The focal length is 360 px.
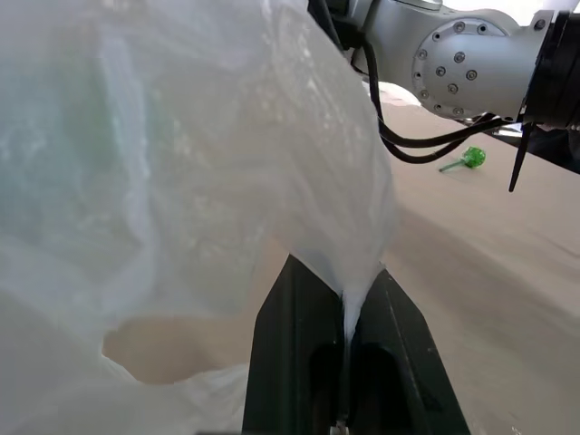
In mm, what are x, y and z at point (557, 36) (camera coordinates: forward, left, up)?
(192, -148, 101)

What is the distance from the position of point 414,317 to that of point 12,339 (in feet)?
0.447

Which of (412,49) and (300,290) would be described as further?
(412,49)

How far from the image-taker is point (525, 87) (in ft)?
0.669

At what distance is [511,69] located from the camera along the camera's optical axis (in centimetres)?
20.3

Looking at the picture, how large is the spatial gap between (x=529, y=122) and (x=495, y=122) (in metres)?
0.019

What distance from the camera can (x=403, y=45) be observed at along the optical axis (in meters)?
0.229

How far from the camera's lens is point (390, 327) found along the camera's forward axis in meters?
0.063

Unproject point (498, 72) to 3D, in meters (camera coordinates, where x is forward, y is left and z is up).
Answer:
(0.207, -0.123, 0.087)

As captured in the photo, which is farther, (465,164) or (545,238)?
(465,164)

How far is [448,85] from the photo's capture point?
22.3 cm

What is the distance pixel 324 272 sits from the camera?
0.237 ft

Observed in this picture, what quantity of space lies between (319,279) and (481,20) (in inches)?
8.60

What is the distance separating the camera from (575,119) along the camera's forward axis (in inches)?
8.07

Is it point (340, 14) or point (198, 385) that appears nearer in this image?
point (198, 385)

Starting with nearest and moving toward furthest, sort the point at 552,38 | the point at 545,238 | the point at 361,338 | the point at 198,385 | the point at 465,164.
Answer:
the point at 361,338, the point at 198,385, the point at 552,38, the point at 545,238, the point at 465,164

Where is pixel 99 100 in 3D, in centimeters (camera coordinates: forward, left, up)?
(12.8, 6.9, 4.4)

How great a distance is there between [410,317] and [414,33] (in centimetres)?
21.7

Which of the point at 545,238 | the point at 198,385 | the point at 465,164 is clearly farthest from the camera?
the point at 465,164

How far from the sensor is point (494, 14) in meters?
0.208

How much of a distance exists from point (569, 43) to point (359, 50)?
0.386ft

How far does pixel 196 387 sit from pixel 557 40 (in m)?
0.250

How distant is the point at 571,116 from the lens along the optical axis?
0.670 ft
